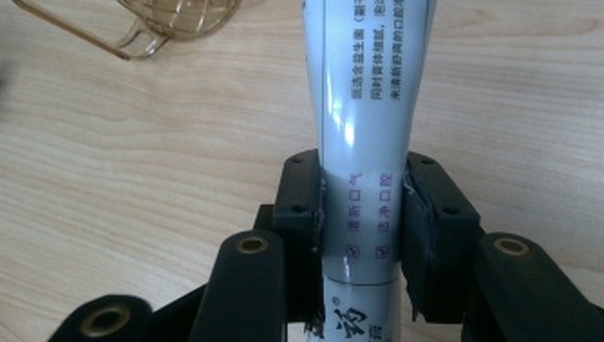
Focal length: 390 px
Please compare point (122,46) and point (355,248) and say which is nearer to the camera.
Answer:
point (355,248)
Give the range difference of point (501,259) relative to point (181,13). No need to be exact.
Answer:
about -16cm
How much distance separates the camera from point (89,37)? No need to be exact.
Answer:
about 22cm
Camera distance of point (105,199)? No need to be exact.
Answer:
about 24cm
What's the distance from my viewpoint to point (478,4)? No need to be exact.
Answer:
about 19cm
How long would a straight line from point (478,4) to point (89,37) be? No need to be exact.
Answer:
about 21cm
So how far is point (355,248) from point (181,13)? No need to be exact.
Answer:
about 19cm
